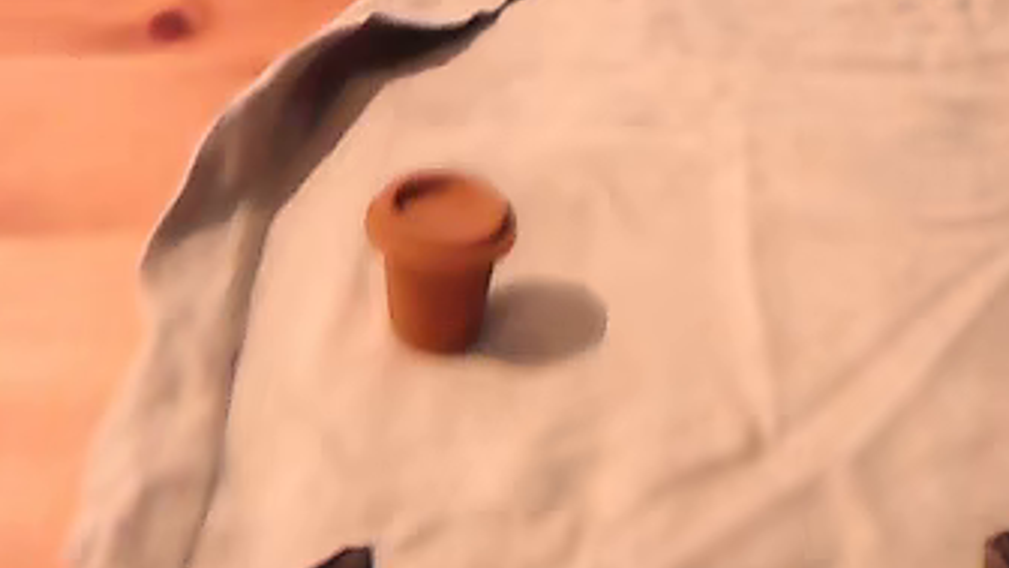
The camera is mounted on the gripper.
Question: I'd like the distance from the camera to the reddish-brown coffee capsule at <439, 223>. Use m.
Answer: ~0.273 m

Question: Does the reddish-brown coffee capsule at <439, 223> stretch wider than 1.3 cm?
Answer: Yes

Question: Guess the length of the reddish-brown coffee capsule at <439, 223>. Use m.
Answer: ~0.037 m

